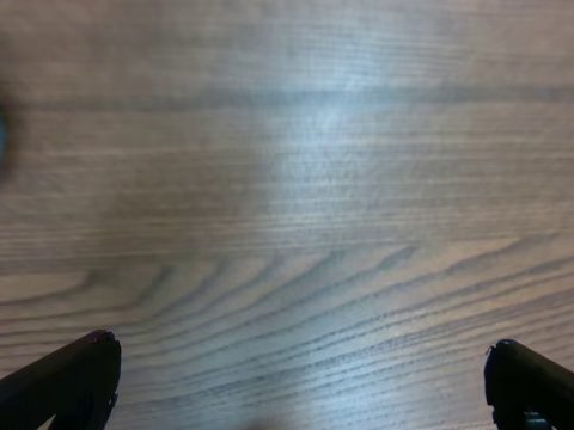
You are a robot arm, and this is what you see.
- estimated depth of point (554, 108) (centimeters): 22.3
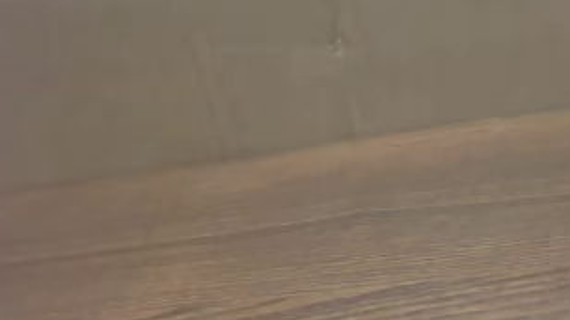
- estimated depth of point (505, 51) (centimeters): 57.4
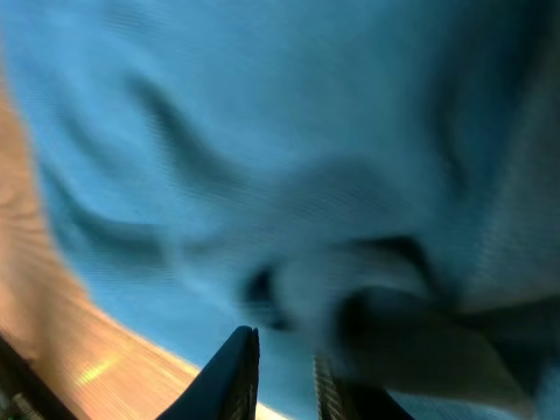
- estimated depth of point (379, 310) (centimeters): 12.2
